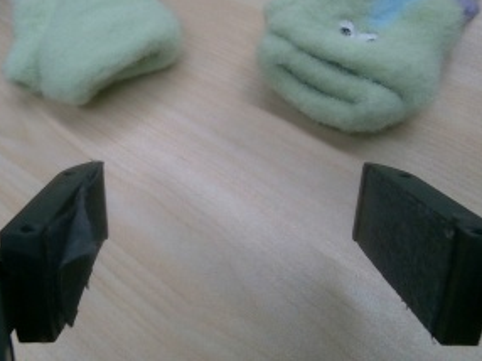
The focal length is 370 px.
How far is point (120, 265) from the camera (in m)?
0.134
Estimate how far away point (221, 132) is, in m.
0.158
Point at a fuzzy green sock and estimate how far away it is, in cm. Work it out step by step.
Location: (364, 29)
Endpoints: (260, 43), (452, 43)
Span in the image = 452 - 260 = 192 px
True span ≈ 7.2 cm
Distance = focal length × true span / span in the image = 370 × 7.2 / 192 = 13.9 cm
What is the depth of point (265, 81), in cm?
16.5
